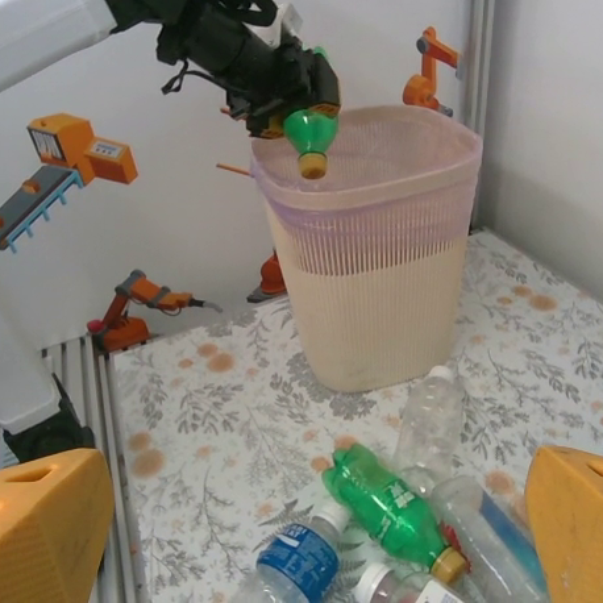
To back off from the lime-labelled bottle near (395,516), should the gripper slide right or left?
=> left
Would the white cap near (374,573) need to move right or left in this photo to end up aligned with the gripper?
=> left
